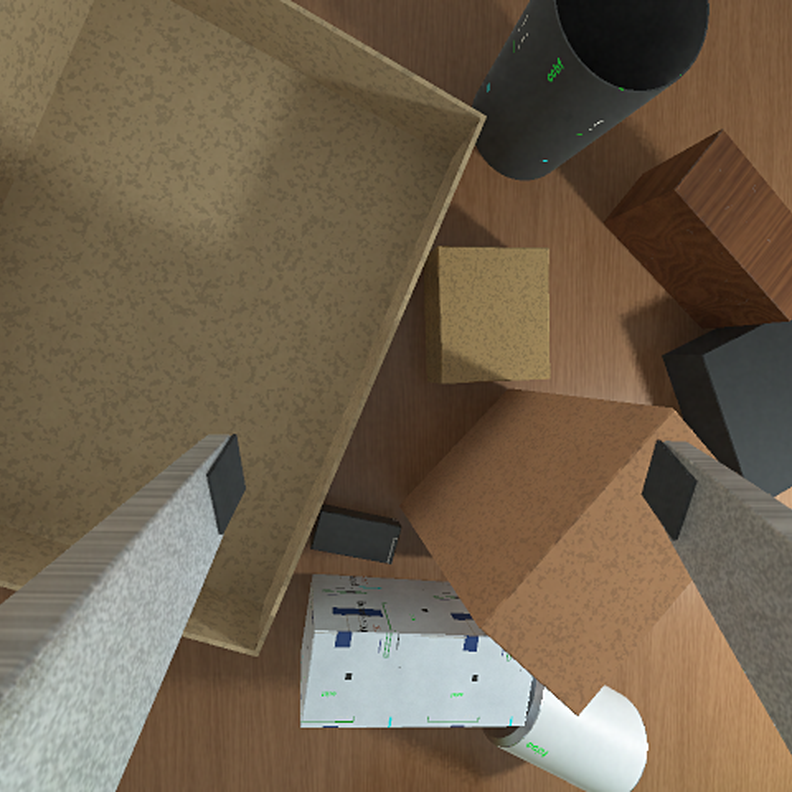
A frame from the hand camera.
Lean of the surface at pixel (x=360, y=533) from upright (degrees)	90
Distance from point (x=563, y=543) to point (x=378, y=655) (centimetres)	16
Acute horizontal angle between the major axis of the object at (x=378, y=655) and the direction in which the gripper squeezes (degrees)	8
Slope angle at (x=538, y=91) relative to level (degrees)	89
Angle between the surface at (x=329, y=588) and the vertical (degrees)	0
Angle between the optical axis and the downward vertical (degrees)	11
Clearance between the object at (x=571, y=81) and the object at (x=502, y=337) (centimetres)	6
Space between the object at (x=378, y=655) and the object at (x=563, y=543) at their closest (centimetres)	2
